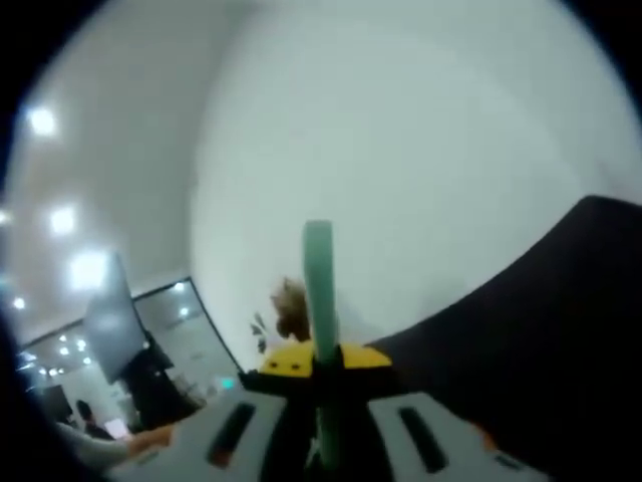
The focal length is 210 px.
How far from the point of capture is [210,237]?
1.398m

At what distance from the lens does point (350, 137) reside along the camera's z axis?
51.2 cm

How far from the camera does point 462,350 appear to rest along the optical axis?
24.3 cm

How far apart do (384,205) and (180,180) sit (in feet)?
5.815

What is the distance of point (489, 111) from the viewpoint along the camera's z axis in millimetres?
281

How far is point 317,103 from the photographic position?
0.542m

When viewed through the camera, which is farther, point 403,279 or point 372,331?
point 372,331

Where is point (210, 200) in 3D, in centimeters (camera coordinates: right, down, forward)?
(-80.0, -28.5, 123.7)

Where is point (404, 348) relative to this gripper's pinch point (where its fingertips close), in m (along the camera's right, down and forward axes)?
(0.162, 0.189, 0.292)

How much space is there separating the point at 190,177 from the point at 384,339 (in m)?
1.869

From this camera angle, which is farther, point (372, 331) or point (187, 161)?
point (187, 161)

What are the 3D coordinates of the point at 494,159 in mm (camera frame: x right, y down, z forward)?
(340, -173, 312)

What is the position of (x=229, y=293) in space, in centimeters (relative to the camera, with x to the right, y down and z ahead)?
(-75.4, 38.4, 143.2)

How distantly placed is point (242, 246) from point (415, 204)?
0.905m

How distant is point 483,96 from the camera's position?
275mm

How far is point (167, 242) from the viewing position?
1780 millimetres

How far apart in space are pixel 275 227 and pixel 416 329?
62.8 centimetres

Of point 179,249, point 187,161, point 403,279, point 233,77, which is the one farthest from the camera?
point 179,249

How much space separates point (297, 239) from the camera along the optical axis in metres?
0.753

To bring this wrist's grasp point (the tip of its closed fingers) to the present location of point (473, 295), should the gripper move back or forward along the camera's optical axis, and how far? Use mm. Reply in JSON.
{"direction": "forward", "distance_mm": 248}

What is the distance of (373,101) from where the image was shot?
0.439 metres

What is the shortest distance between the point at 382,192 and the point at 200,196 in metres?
1.446

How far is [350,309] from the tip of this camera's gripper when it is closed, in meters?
0.585

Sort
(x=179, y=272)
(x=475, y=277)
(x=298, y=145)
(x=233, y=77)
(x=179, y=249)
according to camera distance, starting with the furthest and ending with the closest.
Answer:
(x=179, y=272) → (x=179, y=249) → (x=233, y=77) → (x=298, y=145) → (x=475, y=277)

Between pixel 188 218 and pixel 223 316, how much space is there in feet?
3.444

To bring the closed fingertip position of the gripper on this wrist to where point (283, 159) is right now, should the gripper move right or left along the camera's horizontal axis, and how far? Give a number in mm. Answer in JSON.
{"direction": "left", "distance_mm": 174}
